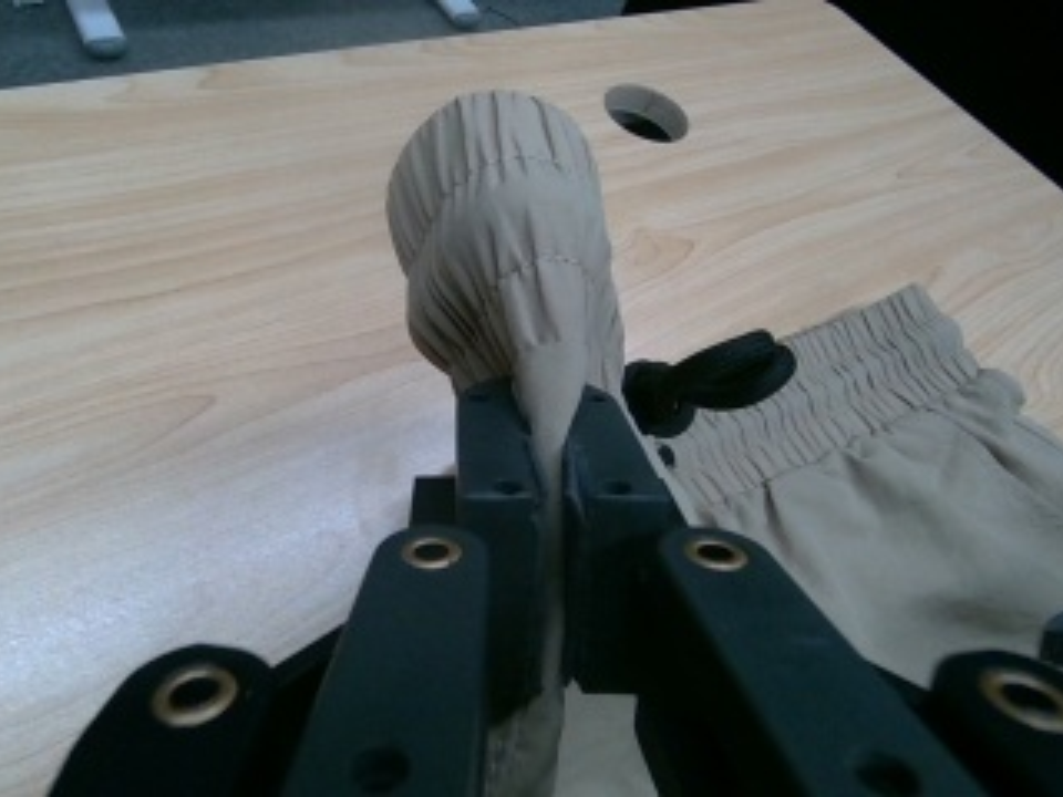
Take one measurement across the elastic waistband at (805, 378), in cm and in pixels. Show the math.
Actual size ≈ 5.1 cm
Edge pixels: (786, 340), (839, 446)
Size in pixels = √((839 - 786)² + (446 - 340)²) = 119 px
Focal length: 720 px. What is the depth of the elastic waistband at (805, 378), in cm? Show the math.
Depth = focal length × actual size / size in pixels = 720 × 5.1 / 119 = 30.9 cm
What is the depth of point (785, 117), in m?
0.427
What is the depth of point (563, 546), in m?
0.088
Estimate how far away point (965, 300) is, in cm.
36.6
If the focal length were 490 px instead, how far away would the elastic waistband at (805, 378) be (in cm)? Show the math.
Depth = focal length × actual size / size in pixels = 490 × 5.1 / 119 = 21.0 cm
